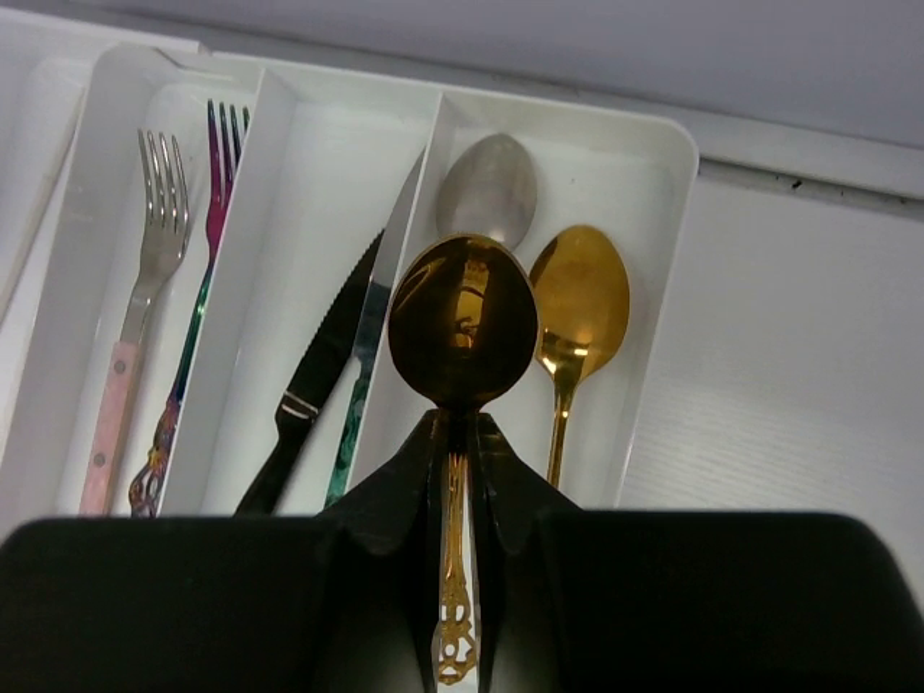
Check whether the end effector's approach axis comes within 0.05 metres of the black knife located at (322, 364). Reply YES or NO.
NO
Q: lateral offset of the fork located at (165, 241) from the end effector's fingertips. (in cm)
Best guess: 14.3 centimetres left.
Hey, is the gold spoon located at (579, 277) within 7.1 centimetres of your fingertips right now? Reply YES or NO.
NO
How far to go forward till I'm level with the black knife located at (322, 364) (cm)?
Estimated 8.0 centimetres.
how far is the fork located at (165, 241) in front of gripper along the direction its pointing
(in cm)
Roughly 13.6 centimetres.
